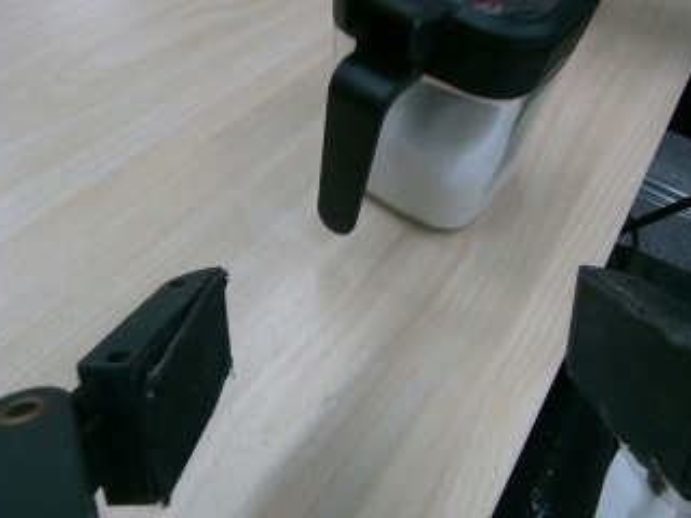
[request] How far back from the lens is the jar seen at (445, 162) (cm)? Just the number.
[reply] 16.8
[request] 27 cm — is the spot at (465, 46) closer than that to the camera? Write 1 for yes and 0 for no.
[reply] 1
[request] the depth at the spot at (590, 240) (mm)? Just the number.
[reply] 199
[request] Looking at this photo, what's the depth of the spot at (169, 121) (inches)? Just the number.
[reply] 8.7
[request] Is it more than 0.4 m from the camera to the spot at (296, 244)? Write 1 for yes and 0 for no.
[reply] 0
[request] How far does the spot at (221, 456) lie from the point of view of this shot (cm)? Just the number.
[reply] 14.0
